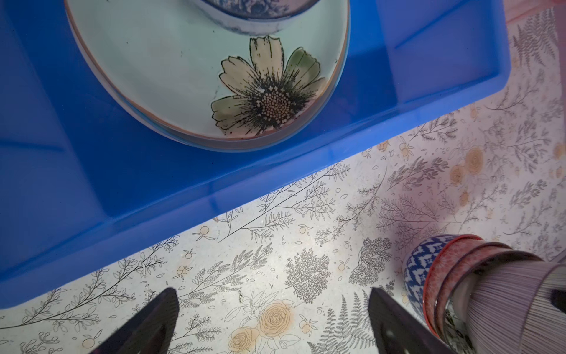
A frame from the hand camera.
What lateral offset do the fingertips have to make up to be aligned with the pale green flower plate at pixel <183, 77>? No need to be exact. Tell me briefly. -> 7 cm left.
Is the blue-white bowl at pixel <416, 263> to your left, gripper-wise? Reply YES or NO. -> NO
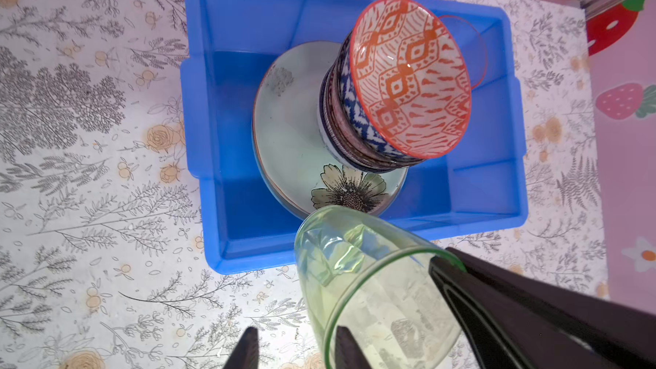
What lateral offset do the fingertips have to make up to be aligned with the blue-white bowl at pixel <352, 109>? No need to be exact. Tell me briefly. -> 4 cm right.
